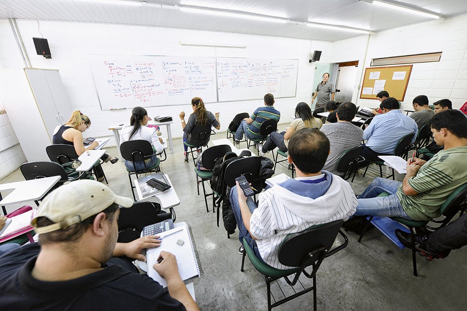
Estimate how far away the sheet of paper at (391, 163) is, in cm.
194.1
